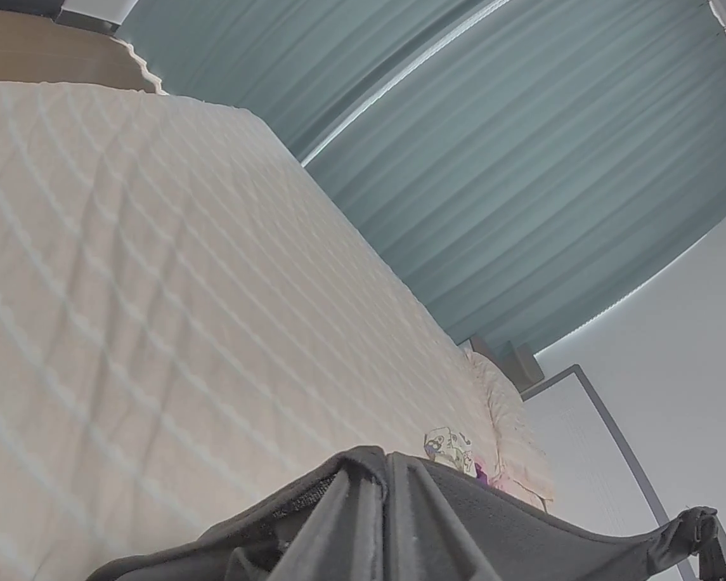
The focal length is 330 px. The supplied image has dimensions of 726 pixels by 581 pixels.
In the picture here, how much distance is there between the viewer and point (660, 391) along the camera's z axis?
1099 millimetres

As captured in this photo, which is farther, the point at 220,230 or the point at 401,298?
the point at 401,298

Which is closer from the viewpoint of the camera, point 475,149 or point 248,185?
point 248,185

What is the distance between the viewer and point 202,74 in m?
1.553

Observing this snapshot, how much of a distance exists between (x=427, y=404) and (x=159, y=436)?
766mm

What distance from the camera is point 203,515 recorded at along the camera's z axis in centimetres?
31.5

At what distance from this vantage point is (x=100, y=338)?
34.2 centimetres

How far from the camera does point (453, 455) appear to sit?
72.1 centimetres

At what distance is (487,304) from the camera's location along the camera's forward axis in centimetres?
186.5

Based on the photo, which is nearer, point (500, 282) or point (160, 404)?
point (160, 404)

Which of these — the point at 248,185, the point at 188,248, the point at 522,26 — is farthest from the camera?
the point at 522,26

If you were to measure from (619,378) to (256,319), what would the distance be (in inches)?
66.20

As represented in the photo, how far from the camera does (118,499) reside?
0.256 meters

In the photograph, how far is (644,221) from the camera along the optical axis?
4.911ft

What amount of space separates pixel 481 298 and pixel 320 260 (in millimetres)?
1212

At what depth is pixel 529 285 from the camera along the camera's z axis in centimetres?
177.2

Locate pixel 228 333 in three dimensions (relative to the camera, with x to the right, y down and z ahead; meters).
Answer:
(-0.225, 0.071, 0.527)

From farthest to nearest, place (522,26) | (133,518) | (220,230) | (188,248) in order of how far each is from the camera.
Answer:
(522,26) → (220,230) → (188,248) → (133,518)

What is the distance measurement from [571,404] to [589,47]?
6.031 feet

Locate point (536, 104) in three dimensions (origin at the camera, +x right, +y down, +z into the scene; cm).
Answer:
(85.7, -93.6, 137.9)

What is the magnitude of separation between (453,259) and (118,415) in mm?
1692

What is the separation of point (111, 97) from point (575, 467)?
1.997 m

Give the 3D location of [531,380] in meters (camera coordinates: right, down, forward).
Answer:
(0.965, 0.521, 1.720)
